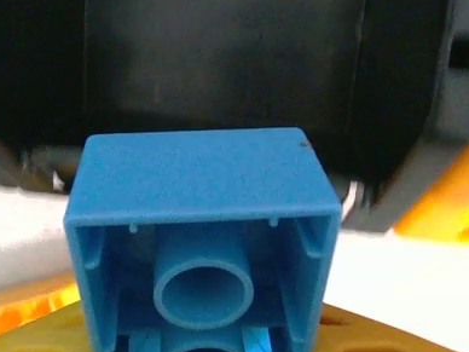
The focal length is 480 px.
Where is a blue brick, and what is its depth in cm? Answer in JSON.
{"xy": [202, 232], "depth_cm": 6.4}
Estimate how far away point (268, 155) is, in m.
0.07
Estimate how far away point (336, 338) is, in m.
0.07
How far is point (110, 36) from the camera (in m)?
0.17
